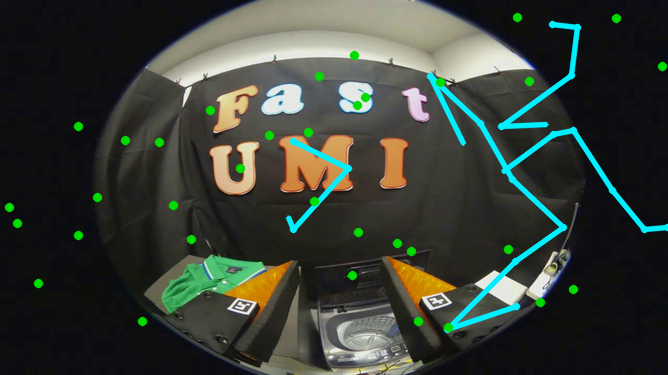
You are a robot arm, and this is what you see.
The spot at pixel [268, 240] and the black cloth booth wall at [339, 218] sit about 45cm from each other.
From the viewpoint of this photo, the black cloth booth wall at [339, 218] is 92cm away.
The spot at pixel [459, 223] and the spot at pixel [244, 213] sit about 148cm from each other.
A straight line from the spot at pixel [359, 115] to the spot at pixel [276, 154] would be 52cm long.
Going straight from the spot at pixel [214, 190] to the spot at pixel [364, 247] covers 98cm.
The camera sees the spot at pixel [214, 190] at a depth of 78cm.
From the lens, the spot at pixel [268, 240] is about 90cm away.
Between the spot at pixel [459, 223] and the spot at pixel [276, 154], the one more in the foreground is the spot at pixel [276, 154].
